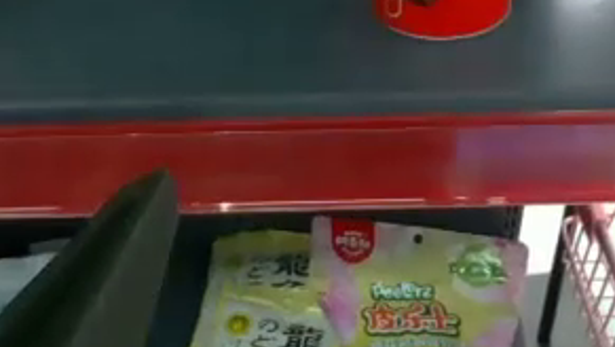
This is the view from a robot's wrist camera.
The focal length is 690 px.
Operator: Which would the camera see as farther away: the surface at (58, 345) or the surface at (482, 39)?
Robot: The surface at (482, 39)
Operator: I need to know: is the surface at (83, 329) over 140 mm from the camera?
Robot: No
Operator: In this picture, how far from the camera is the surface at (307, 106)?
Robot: About 292 mm
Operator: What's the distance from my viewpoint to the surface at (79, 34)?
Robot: About 352 mm
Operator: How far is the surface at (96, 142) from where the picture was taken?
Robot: About 302 mm
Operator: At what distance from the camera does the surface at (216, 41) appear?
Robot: About 335 mm
